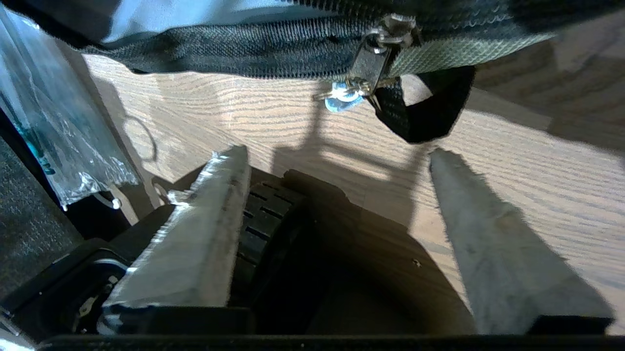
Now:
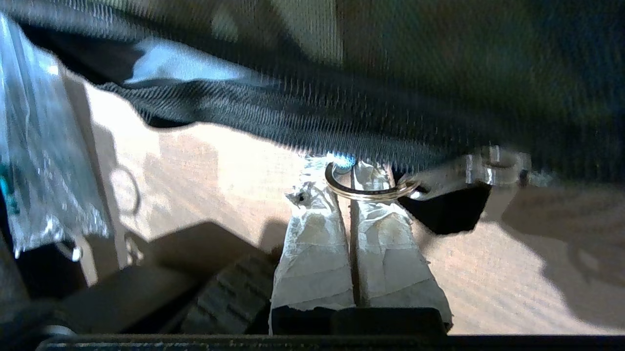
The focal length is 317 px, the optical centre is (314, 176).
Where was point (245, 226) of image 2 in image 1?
[255, 156]
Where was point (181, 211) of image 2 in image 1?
[195, 150]
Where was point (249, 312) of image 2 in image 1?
[265, 231]
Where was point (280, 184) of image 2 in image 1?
[279, 109]
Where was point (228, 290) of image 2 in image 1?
[246, 213]
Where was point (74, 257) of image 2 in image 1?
[115, 206]
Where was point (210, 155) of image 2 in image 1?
[209, 89]
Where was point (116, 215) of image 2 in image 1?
[139, 163]
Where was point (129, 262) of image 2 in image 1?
[161, 203]
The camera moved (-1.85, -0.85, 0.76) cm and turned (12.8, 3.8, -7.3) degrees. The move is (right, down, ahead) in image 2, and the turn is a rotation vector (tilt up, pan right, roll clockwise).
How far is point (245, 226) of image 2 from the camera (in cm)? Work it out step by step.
Same point in image 1: (255, 156)
Lens distortion: small
Without the rotation = (255, 156) rotated by (-12.8, -3.8, 7.3) degrees = (231, 218)
Shift in x = 231 - 245 = -14 px
Pixels from centre = 231 - 314 = -83 px
Depth = (focal length * move right - pixels from centre * move ahead) / shift = (317 * (-1.85) - (-83) * 0.76) / (-14) = (-586.45 - (-63.08)) / (-14) = -523.37 / (-14) = 37.4 cm
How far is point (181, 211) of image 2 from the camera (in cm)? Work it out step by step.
Same point in image 1: (195, 150)
Lens distortion: small
Without the rotation = (195, 150) rotated by (-12.8, -3.8, 7.3) degrees = (170, 204)
Shift in x = 170 - 181 = -11 px
Pixels from centre = 170 - 314 = -144 px
Depth = (focal length * move right - pixels from centre * move ahead) / shift = (317 * (-1.85) - (-144) * 0.76) / (-11) = (-586.45 - (-109.44)) / (-11) = -477.01 / (-11) = 43.4 cm
